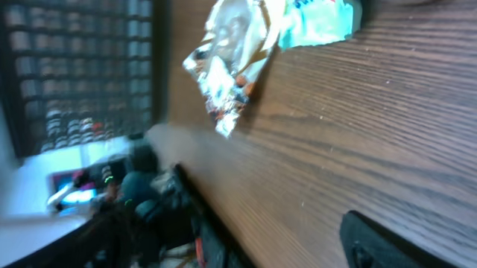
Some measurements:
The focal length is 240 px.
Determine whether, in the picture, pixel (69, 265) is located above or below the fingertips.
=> In the picture, pixel (69, 265) is below the fingertips.
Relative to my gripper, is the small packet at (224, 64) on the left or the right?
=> My answer: left.
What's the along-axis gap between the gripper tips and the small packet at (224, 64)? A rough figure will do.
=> Still 20 centimetres.
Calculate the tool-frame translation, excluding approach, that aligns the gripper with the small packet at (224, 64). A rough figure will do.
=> The gripper should go 1 centimetre left and 3 centimetres up.
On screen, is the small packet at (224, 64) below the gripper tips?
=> No.
